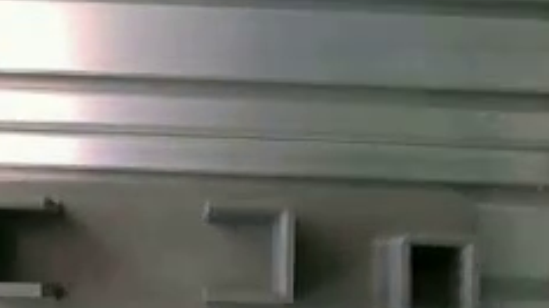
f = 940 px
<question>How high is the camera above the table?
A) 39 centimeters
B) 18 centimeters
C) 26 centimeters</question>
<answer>A)</answer>
